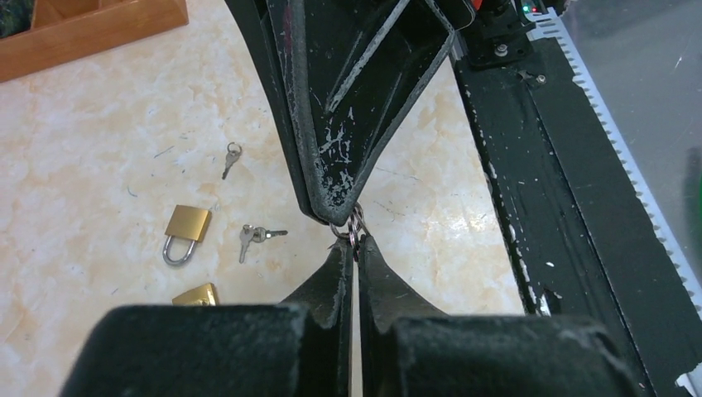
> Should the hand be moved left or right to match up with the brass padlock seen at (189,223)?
left
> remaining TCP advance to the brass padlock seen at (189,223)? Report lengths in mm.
119
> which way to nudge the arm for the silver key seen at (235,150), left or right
left
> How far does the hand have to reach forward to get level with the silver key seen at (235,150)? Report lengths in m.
0.204
